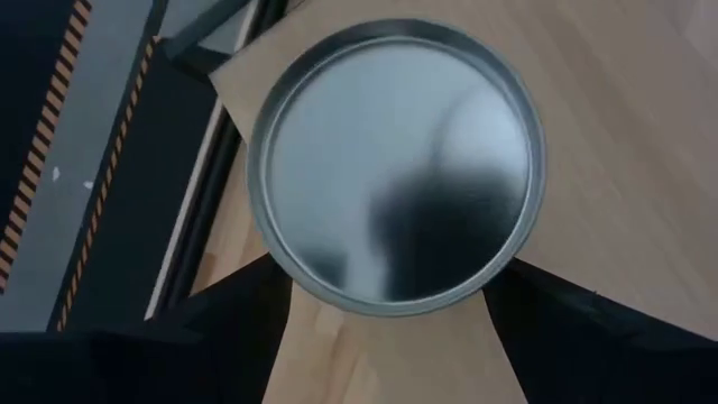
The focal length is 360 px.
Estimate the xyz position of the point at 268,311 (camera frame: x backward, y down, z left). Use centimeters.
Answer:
(-8.3, 2.4, 2.1)

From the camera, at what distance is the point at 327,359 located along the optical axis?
31.7 cm

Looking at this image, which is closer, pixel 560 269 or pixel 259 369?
pixel 259 369

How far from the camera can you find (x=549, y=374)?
76 millimetres

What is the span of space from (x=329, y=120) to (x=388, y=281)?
0.04 m

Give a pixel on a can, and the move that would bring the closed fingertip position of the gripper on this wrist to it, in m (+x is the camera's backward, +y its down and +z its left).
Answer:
(393, 157), offset (0.030, -0.030, 0.003)

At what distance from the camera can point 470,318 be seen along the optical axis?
0.516 ft

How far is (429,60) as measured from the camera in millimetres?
81

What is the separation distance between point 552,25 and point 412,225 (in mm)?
142

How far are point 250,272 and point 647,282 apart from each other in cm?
15.8

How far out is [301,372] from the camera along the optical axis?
0.32 m

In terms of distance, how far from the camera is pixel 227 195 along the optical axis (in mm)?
344

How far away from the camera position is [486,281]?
0.07 m

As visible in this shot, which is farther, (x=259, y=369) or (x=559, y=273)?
(x=559, y=273)

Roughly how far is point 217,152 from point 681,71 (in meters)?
0.32

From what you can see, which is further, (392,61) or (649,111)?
(649,111)

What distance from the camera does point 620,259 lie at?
0.493ft

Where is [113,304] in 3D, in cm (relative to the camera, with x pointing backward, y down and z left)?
(-34.8, 9.6, 24.0)
